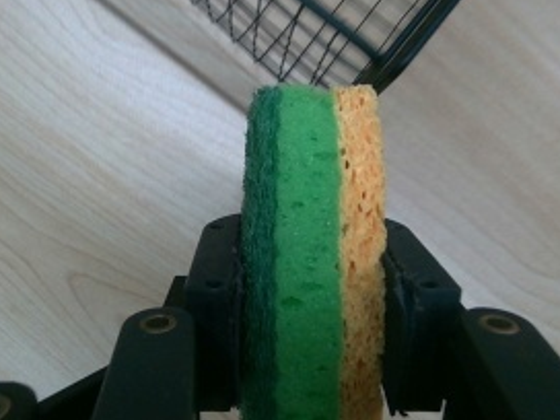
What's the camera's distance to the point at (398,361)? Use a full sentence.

From the viewpoint of this photo, the point at (398,361) is 7.6 centimeters away.

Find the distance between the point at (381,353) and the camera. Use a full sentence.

The estimated depth of the point at (381,353) from the camera is 8.0 centimeters.

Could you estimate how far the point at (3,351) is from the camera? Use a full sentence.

From the lens, the point at (3,351) is about 17.9 centimeters away.

